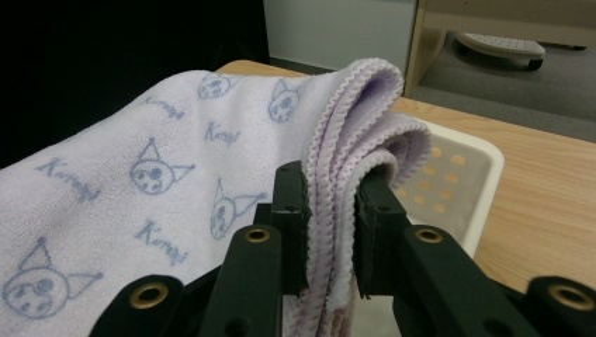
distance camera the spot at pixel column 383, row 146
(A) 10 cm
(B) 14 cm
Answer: A
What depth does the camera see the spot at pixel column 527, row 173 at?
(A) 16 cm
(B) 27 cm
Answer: B
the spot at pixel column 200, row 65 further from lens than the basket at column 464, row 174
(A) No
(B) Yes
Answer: B
